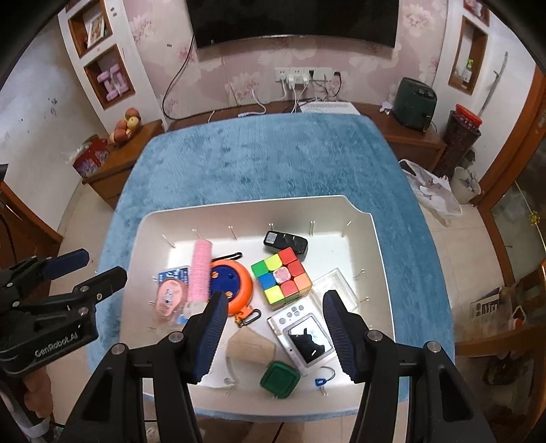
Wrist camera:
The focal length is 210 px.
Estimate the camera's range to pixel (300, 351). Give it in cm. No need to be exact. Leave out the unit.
22
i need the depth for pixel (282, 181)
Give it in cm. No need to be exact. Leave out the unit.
38
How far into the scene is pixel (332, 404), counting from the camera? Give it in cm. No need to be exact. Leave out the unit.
16
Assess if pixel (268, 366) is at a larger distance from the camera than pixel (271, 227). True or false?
False.
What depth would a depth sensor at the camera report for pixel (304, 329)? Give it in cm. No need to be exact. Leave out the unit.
24
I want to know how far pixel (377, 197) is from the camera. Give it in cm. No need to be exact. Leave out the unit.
35
